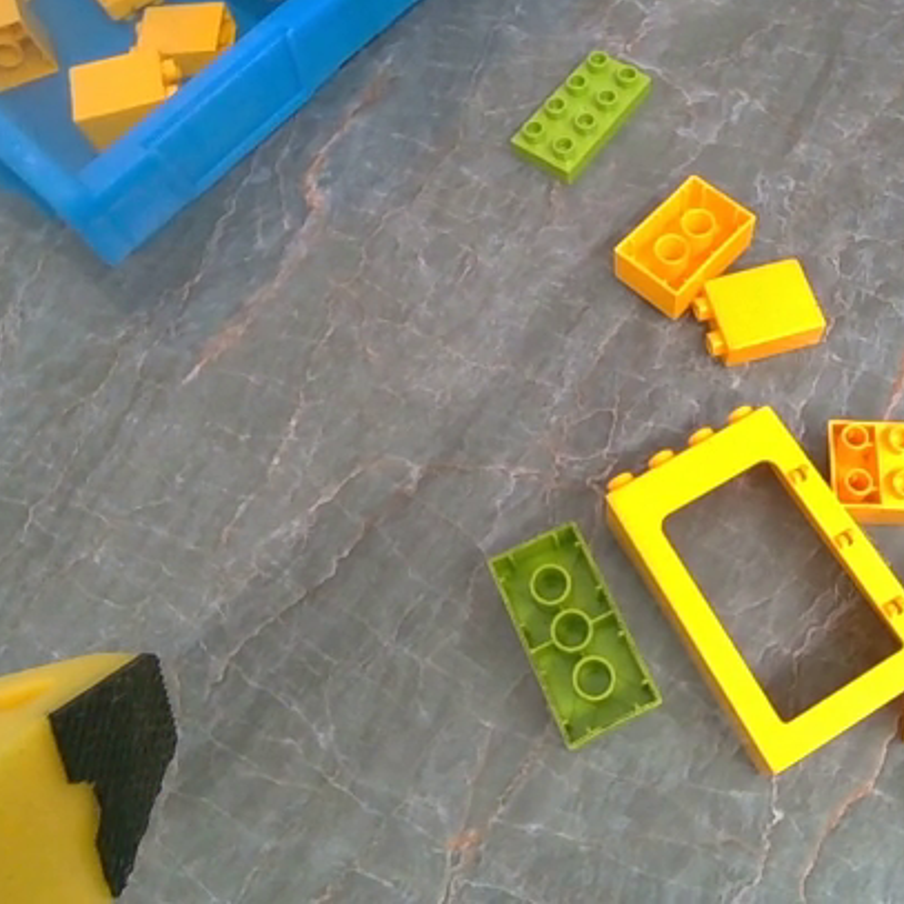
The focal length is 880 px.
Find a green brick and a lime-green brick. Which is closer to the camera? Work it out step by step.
Green brick: pixel (587, 665), depth ≈ 27.4 cm
Lime-green brick: pixel (607, 87), depth ≈ 38.3 cm
Depths: 27.4 < 38.3
Closer: green brick
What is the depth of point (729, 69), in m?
0.402
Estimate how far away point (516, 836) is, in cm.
27.1
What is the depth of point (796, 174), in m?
0.375
